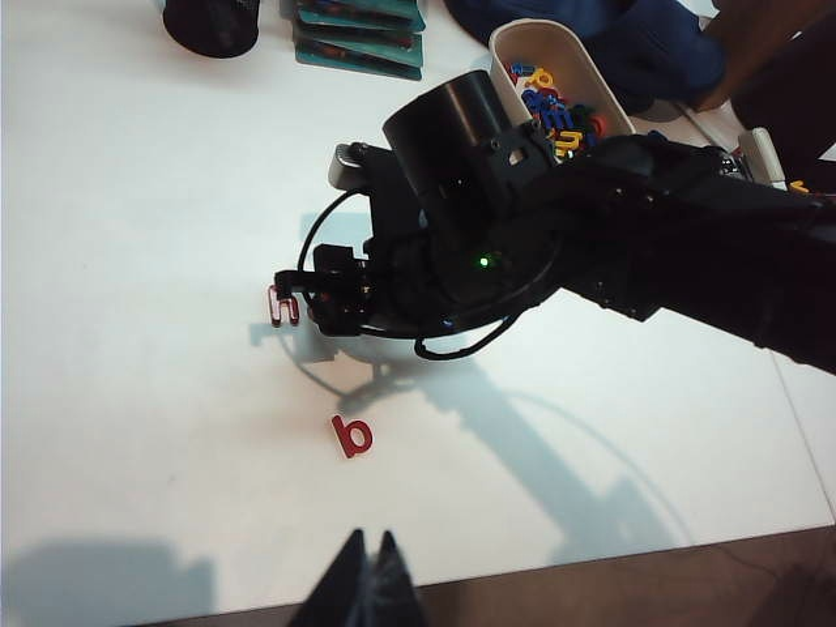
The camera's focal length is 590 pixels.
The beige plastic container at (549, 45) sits 653 millimetres from the camera.
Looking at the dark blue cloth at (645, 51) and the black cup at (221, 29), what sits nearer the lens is the black cup.
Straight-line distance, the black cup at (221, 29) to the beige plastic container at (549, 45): 341 millimetres.
